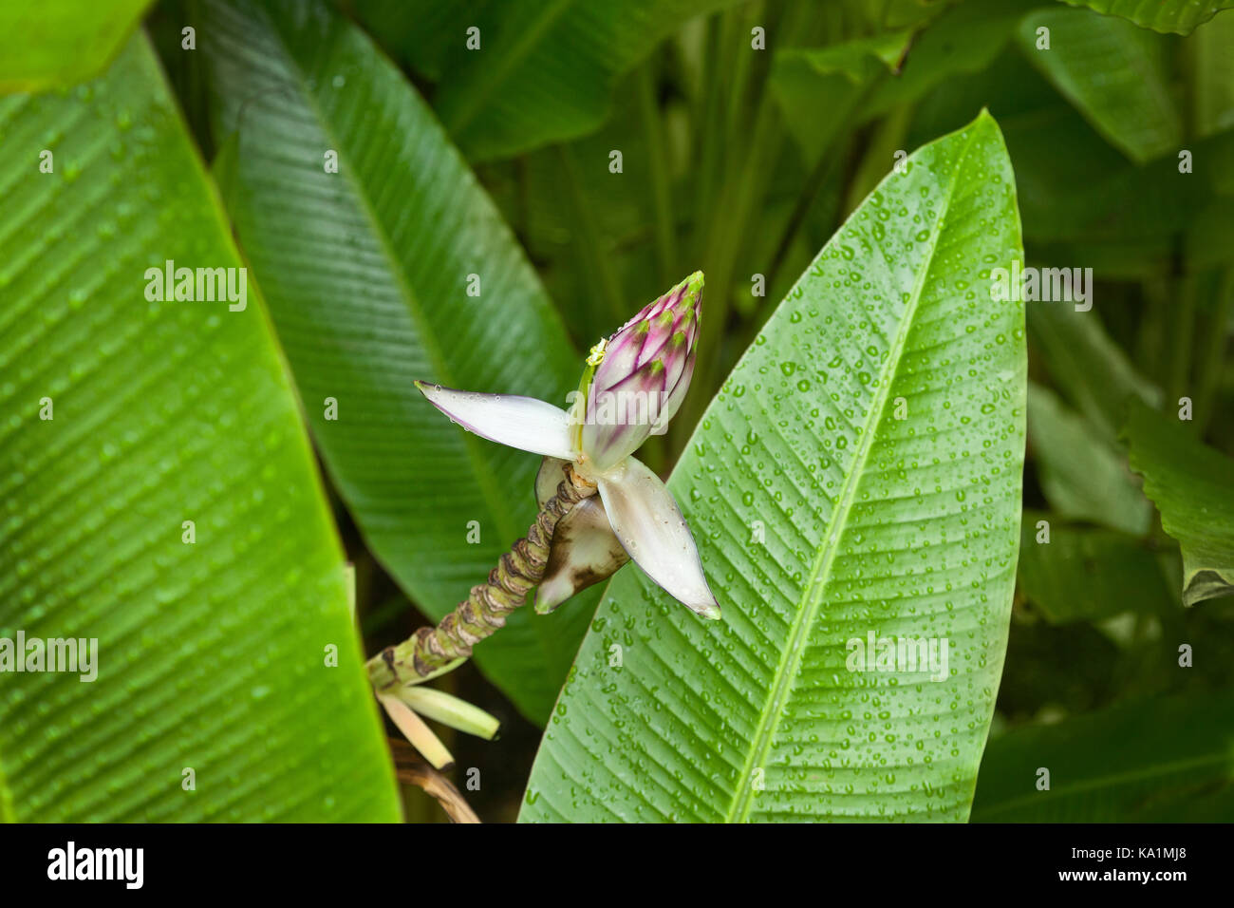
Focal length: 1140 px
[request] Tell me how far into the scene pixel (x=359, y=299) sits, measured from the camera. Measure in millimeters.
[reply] ~712 mm
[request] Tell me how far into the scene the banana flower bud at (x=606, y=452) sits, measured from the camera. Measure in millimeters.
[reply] ~510 mm
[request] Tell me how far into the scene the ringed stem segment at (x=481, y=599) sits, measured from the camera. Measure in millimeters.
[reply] ~569 mm
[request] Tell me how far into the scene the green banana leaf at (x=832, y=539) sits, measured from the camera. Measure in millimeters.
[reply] ~581 mm
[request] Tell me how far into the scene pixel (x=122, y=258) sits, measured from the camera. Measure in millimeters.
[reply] ~501 mm
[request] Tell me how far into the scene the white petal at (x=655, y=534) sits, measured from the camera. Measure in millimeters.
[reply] ~515 mm
